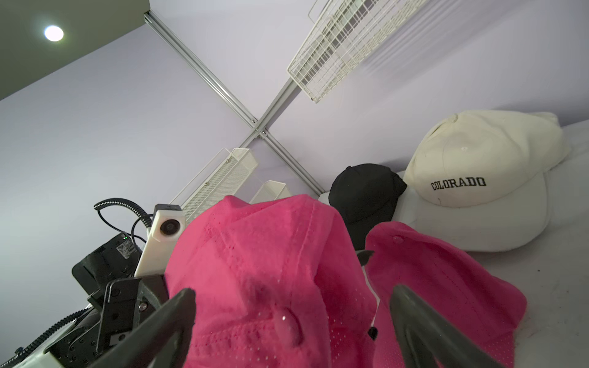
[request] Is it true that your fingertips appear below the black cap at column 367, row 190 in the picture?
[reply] Yes
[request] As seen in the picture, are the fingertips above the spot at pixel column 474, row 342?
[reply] Yes
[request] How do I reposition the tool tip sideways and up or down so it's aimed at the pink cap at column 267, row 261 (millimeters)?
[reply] Left by 14 mm, up by 2 mm
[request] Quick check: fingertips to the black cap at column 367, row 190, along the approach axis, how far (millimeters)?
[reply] 376 mm
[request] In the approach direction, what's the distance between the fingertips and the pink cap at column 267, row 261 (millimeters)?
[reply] 18 mm
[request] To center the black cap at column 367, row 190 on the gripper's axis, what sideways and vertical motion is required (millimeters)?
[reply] Right by 180 mm, down by 158 mm
